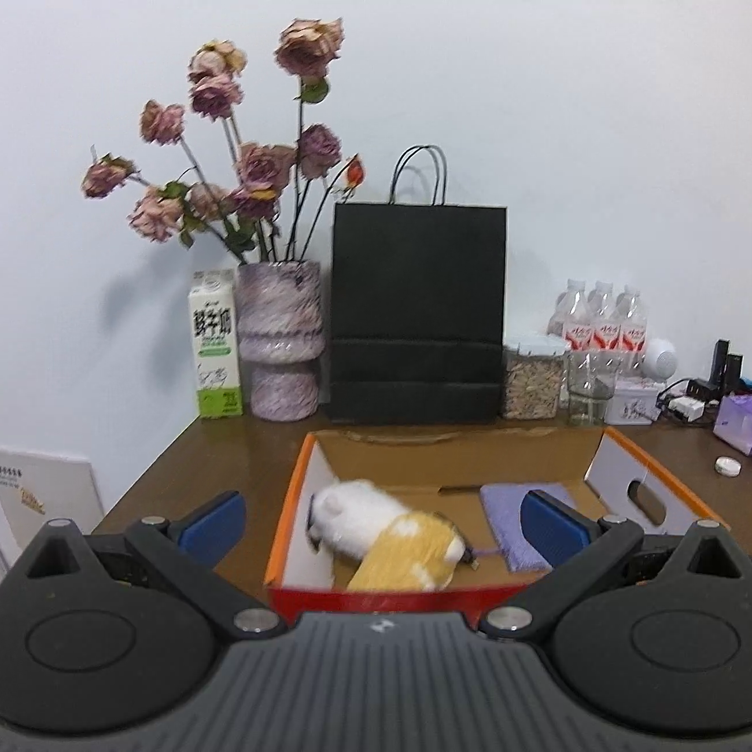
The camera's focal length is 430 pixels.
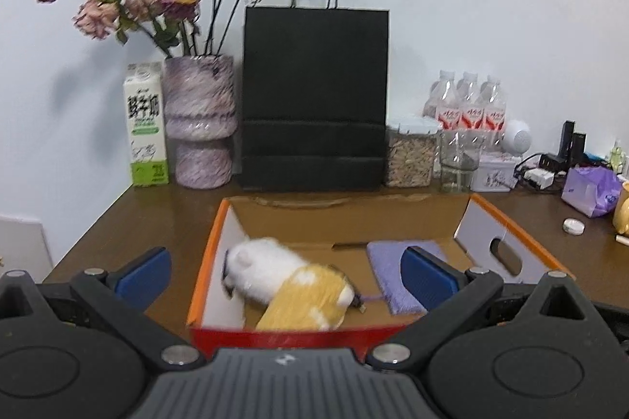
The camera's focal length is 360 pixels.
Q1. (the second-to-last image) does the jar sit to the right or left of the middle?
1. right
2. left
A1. 1. right

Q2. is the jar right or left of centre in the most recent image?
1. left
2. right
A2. 2. right

